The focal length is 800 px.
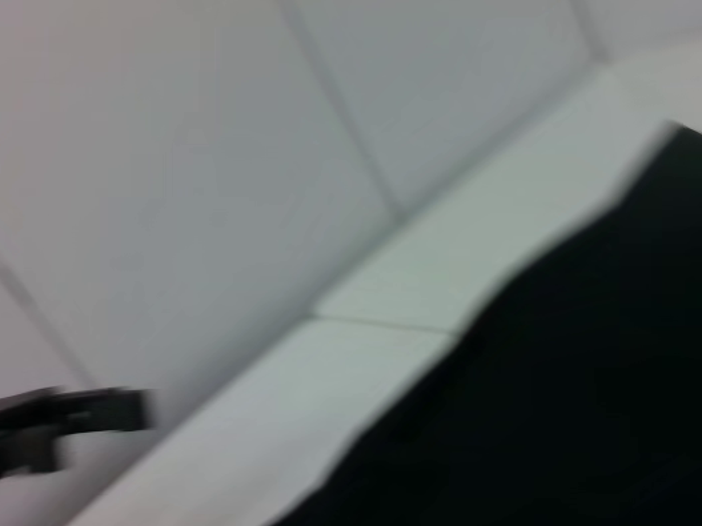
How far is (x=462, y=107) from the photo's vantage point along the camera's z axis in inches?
38.84

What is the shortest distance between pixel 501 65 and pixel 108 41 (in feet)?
1.549

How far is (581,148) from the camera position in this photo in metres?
0.968

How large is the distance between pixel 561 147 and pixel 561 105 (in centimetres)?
7.8

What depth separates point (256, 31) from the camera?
857mm

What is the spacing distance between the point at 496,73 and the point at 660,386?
59.4 cm

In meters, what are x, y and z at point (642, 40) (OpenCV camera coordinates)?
(0.386, -0.294, 1.067)

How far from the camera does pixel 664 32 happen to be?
1041 mm

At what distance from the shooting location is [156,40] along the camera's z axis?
2.666 feet

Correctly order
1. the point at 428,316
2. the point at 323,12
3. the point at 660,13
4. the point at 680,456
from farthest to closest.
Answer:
the point at 660,13
the point at 323,12
the point at 428,316
the point at 680,456

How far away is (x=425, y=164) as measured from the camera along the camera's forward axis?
0.974 meters

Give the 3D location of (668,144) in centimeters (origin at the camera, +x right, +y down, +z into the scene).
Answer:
(33.0, -12.3, 83.7)

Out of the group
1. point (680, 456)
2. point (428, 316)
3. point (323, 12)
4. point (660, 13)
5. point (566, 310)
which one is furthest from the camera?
point (660, 13)

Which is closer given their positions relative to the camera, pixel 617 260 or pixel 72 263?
pixel 617 260

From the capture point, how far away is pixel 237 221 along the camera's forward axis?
0.873 m

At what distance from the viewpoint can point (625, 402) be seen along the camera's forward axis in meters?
0.500

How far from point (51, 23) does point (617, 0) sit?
0.700m

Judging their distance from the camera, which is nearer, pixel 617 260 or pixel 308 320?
pixel 617 260

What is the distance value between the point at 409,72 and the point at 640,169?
11.39 inches

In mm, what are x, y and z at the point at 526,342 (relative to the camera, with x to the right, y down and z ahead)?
(136, 62, 624)

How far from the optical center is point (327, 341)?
2.741 feet

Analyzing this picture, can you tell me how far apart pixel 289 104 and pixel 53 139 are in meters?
0.245

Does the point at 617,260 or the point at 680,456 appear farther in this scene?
the point at 617,260
